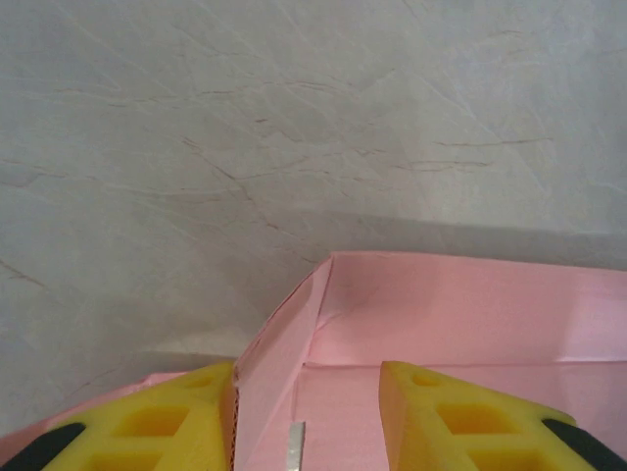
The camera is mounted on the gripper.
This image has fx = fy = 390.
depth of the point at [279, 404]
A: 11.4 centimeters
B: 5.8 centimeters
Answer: A
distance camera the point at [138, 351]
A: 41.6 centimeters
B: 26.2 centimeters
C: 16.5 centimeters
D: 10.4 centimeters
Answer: D
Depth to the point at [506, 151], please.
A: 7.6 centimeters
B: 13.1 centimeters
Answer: B
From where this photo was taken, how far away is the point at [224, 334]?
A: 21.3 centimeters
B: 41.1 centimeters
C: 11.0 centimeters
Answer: C
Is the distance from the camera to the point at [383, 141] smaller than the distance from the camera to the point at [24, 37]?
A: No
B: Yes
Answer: A
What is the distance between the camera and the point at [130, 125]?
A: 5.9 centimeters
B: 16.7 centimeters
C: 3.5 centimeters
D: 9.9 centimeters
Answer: D
